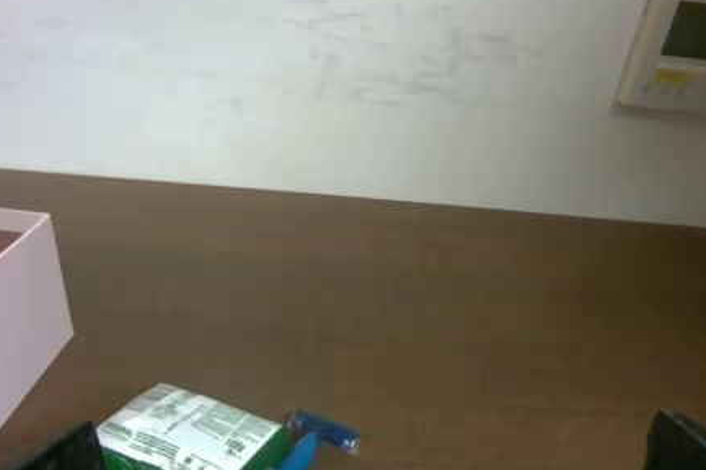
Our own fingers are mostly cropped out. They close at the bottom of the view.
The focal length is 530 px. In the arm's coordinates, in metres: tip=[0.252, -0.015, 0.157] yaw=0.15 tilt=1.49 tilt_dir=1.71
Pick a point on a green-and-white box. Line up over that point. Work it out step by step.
Green-and-white box: pixel (194, 452)
Spot straight below the gripper: below the picture
Gap right in the picture ≈ -0.061 m
Gap up in the picture ≈ 0.105 m
Picture right, in the arm's axes = (cos(yaw), sin(yaw)) = (cos(0.15), sin(0.15)) = (0.989, 0.149)
Picture up, in the arm's axes = (-sin(yaw), cos(yaw)) = (-0.149, 0.989)
Move = gap right × picture right + gap up × picture up = -0.061 × (0.989, 0.149) + 0.105 × (-0.149, 0.989) = (-0.076, 0.095) m
Target = tip + move = (0.252, -0.015) + (-0.076, 0.095) = (0.176, 0.080) m
Distance to move = √((-0.076)² + 0.095²) = 0.122 m
Already lined up (within 0.02 m)? 0.122 ≥ 0.02, so no
